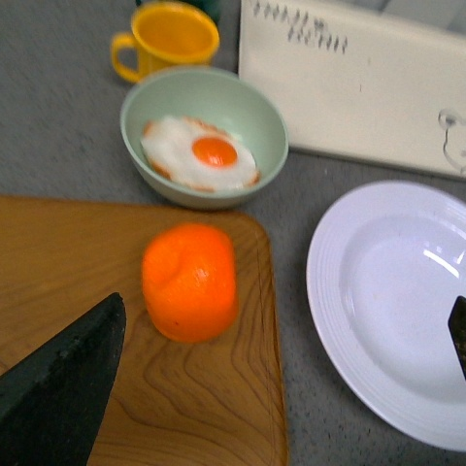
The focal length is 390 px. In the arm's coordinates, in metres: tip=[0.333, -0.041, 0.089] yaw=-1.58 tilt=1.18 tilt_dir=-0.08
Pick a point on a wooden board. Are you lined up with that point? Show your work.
Wooden board: pixel (25, 264)
Where the gripper would land if it went straight down: (205, 436)
Gap right in the image ≈ -0.134 m
Gap up in the image ≈ 0.098 m
Image right, in the arm's axes = (cos(yaw), sin(yaw)) = (cos(-1.58), sin(-1.58)) = (-0.009, -1.000)
Image up, in the arm's axes = (-sin(yaw), cos(yaw)) = (1.000, -0.009)
Move = gap right × image right + gap up × image up = -0.134 × (-0.009, -1.000) + 0.098 × (1.000, -0.009) = (0.099, 0.133) m
Goal = tip + move = (0.333, -0.041) + (0.099, 0.133) = (0.432, 0.092) m
Length of the move = √(0.099² + 0.133²) = 0.166 m
Lined up (within 0.02 m)? 0.166 ≥ 0.02, so no
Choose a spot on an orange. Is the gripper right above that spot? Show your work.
Orange: pixel (188, 261)
Where the gripper would land if it went straight down: (205, 436)
Gap right in the image ≈ -0.025 m
Gap up in the image ≈ 0.078 m
Image right, in the arm's axes = (cos(yaw), sin(yaw)) = (cos(-1.58), sin(-1.58)) = (-0.009, -1.000)
Image up, in the arm's axes = (-sin(yaw), cos(yaw)) = (1.000, -0.009)
Move = gap right × image right + gap up × image up = -0.025 × (-0.009, -1.000) + 0.078 × (1.000, -0.009) = (0.078, 0.024) m
Goal = tip + move = (0.333, -0.041) + (0.078, 0.024) = (0.411, -0.017) m
Length of the move = √(0.078² + 0.024²) = 0.082 m
Lined up (within 0.02 m)? 0.082 ≥ 0.02, so no
